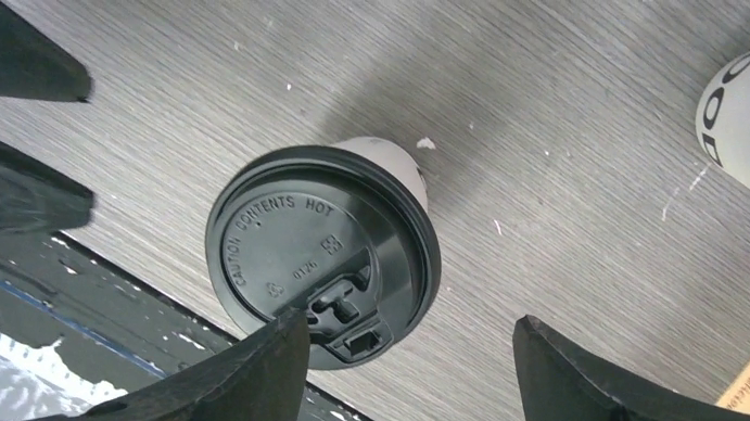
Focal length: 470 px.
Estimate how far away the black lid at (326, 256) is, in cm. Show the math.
Physical size: about 8.6 cm
Endpoints: (219, 197), (426, 311)
Size in pixels = sqrt((426 - 219)^2 + (311 - 197)^2) = 236 px
Depth = focal length * physical size / size in pixels = 470 * 8.6 / 236 = 17.1 cm
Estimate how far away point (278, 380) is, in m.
0.115
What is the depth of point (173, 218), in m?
0.303
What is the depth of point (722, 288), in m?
0.285
